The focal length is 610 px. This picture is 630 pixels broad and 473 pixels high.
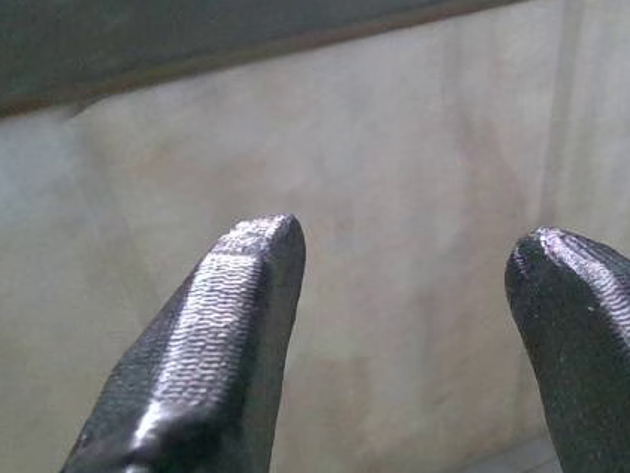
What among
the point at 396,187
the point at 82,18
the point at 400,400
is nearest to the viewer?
the point at 82,18

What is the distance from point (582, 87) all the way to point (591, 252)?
1.588ft

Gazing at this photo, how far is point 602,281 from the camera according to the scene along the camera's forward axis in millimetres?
74

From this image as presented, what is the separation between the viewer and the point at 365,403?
0.704 m

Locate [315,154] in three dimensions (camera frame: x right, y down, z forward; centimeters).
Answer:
(0.1, -6.4, 47.0)

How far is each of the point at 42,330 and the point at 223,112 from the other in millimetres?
231

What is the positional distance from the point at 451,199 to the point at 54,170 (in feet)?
1.051

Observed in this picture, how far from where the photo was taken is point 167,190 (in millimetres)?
455

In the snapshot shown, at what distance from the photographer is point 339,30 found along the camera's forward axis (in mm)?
401

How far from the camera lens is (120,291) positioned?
1.638 ft

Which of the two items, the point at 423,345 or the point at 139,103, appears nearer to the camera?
the point at 139,103

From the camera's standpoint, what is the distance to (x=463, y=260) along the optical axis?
1.947ft

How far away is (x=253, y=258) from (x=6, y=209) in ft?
1.328

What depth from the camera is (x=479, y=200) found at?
55.2 cm

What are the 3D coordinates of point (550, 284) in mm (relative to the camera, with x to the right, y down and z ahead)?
(34, 7, 86)

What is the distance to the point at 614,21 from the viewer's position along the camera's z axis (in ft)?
1.545

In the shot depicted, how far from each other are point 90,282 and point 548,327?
449 mm

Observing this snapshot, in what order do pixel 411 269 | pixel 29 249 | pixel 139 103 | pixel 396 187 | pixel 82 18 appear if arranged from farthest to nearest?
pixel 411 269 → pixel 396 187 → pixel 29 249 → pixel 139 103 → pixel 82 18

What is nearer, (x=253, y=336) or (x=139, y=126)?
(x=253, y=336)

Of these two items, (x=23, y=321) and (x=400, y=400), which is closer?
(x=23, y=321)

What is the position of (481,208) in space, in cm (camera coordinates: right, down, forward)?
(15.5, -2.6, 55.8)

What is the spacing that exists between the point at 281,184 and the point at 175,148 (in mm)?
87

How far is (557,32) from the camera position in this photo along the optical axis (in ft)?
1.516
